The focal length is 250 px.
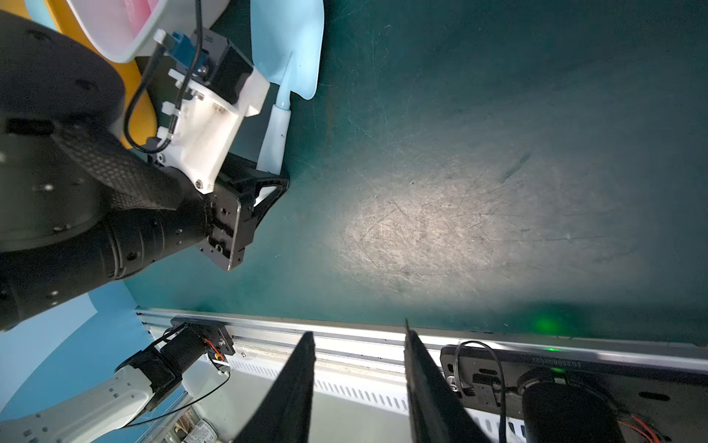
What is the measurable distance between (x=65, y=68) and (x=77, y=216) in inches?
2.43

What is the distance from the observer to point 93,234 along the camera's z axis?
0.12 metres

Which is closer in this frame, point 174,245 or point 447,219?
point 174,245

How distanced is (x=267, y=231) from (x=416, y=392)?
10.79 inches

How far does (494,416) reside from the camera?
0.25 metres

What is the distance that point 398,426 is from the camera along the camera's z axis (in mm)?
342

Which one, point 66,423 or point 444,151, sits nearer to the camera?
point 444,151

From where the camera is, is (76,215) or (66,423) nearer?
(76,215)

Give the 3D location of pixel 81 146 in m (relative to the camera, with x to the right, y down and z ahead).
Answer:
(-0.109, -0.024, 0.099)

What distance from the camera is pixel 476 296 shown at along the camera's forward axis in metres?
0.23

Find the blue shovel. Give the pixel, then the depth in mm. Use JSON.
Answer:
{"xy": [285, 41], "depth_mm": 211}

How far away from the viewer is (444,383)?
71 mm

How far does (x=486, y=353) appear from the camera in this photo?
0.773 feet

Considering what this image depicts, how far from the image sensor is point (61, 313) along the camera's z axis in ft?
1.88

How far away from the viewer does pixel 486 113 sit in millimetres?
174

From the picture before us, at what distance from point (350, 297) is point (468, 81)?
234mm

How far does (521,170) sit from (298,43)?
0.646 ft

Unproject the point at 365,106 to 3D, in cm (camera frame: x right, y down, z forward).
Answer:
(1.0, -8.2, 20.8)
